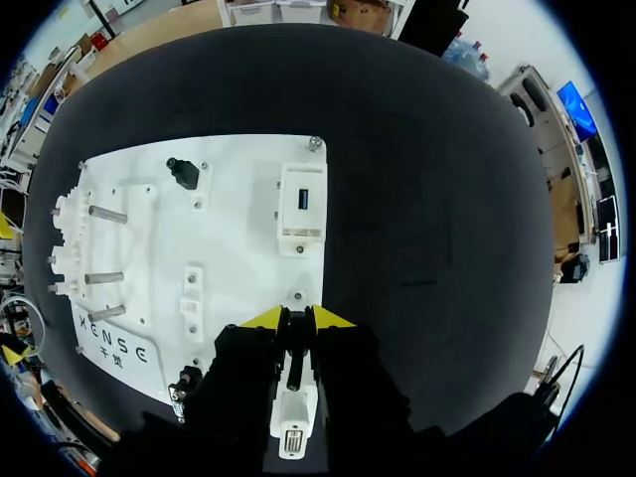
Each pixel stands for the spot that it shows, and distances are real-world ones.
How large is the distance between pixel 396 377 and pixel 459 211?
0.517 ft

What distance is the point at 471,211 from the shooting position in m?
0.155

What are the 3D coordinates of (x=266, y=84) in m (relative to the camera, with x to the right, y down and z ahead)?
(-0.038, -0.139, 0.160)

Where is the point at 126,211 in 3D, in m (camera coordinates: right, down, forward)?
(-0.156, -0.019, 0.132)

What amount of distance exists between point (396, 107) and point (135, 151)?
0.836ft

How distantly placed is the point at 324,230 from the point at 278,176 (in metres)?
0.054

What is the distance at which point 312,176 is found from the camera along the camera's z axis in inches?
4.83

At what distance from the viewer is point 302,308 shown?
133 mm

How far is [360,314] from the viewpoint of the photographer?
14.3cm

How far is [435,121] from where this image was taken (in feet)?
0.539

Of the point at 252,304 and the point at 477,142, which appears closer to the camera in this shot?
the point at 252,304

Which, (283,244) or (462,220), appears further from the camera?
(462,220)

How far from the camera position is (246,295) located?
13.2 centimetres

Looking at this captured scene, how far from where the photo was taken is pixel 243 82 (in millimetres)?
159

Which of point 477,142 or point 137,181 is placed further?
point 477,142

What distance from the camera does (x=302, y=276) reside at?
135 mm

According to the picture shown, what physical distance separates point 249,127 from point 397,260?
0.518 ft
